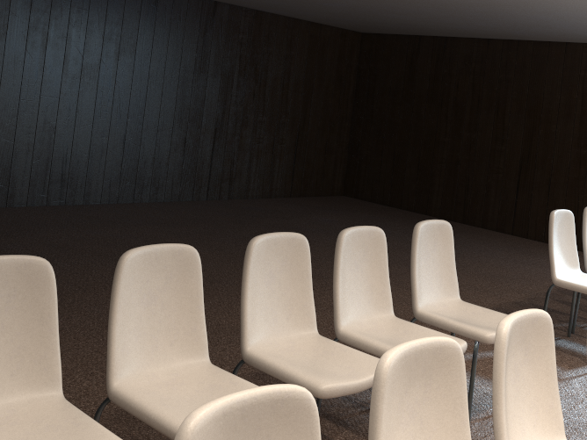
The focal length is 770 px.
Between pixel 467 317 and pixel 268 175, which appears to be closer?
pixel 467 317

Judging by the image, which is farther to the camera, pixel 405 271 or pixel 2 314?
pixel 405 271

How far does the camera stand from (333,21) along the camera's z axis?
9983 millimetres

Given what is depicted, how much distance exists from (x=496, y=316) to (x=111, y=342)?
2.16 meters

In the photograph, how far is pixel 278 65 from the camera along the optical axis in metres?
10.1

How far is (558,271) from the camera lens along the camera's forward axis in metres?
5.23

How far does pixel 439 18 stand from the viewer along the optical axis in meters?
8.11

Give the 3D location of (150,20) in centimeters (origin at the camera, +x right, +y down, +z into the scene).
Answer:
(-162, -224, 853)

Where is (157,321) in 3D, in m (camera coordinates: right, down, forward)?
(-0.48, 0.35, 2.86)

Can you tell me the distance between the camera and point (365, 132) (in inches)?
443

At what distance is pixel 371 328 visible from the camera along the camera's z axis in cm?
368

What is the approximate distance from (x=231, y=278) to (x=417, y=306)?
7.82 ft

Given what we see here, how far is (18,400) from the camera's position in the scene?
2.48 metres

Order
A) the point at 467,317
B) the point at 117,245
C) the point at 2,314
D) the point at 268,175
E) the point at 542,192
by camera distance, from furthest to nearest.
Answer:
the point at 268,175, the point at 542,192, the point at 117,245, the point at 467,317, the point at 2,314

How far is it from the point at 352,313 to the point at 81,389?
1315 mm

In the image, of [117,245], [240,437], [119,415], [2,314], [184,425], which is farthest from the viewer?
[117,245]

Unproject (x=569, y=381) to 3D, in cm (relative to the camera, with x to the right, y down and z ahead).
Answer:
(161, 93, 468)

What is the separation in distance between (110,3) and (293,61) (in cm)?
294

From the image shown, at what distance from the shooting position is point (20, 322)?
250 cm

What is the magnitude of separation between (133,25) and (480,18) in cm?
379

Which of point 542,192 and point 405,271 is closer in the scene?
point 405,271

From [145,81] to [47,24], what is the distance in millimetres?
1352

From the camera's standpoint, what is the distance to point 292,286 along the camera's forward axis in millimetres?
3389
